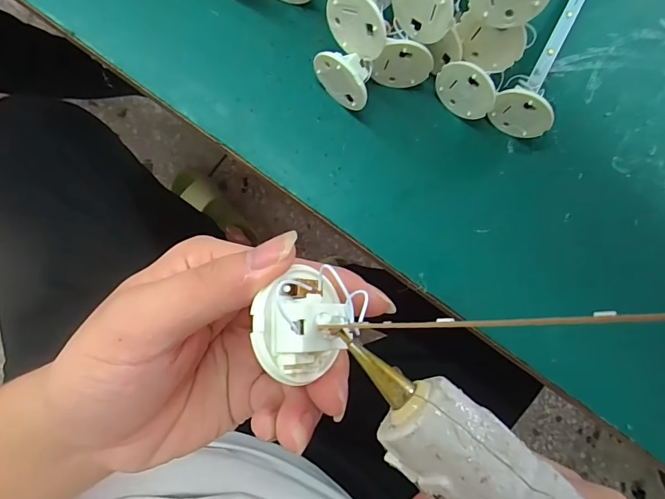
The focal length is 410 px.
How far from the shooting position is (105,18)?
0.830 ft

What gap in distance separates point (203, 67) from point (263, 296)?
0.193 m

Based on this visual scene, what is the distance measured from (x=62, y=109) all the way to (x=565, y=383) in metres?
0.941

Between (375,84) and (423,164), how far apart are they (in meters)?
0.060

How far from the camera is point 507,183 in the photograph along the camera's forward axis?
27.6 centimetres

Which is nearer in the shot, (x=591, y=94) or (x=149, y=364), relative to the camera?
(x=149, y=364)

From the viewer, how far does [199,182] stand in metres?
0.937

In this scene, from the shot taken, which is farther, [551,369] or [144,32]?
[551,369]

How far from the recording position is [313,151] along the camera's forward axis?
0.854 feet

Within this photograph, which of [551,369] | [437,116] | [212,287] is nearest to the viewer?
[212,287]

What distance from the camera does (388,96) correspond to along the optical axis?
268mm

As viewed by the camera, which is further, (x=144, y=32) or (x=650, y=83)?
(x=650, y=83)

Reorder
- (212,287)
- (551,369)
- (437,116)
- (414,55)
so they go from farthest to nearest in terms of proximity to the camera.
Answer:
(551,369), (437,116), (414,55), (212,287)

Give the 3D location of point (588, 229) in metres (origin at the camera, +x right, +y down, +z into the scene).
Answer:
(0.172, -0.013, 0.276)

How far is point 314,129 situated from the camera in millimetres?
262

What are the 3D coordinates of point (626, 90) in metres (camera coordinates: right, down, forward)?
(0.207, -0.112, 0.289)

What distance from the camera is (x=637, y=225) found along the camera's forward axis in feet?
0.930

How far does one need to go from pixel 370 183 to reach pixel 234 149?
3.46 inches

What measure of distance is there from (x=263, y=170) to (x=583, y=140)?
220 millimetres

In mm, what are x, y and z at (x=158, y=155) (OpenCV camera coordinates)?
(-419, -227, 988)

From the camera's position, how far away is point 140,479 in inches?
11.56

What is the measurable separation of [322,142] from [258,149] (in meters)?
0.041

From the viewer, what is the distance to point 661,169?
0.291 metres
